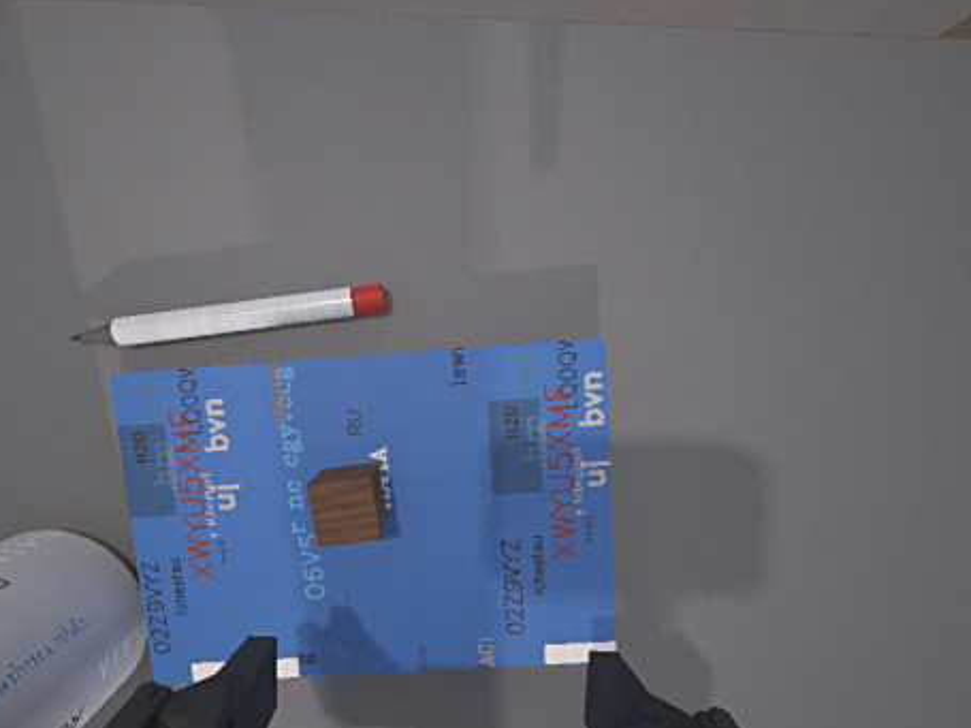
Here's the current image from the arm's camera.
Question: Distance of the book at (453, 502) from the gripper fingertips?
A: 0.6 in B: 2.5 in C: 1.3 in
Answer: B

Question: How much lateral travel brings the tool tip in line with the pen at (240, 317)?
A: right by 2.7 in B: left by 2.7 in
Answer: B

Question: How far forward must the end effector still travel before its fingertips draw even with the pen at (240, 317)?
A: 2.2 in B: 1.4 in
Answer: A

Question: Is the spot at pixel (62, 650) less than 7.4 in from where the fingers end?
A: Yes B: No
Answer: A

Question: Does the can at (1, 667) lie on the left-hand or right-hand side of the gripper?
A: right B: left
Answer: B

Question: Verify: TCP axis passes within 0.9 in of the cube at (346, 504).
A: Yes B: No
Answer: B

Question: How far to the left or right of where the gripper is pointing is the spot at pixel (726, 116)?
A: left by 4.1 in B: right by 4.1 in
Answer: B

Question: How much more must the gripper move forward for its fingers to be level with the cube at (346, 504)?
A: 0.6 in B: 0.3 in C: 0.1 in D: 1.3 in
Answer: D

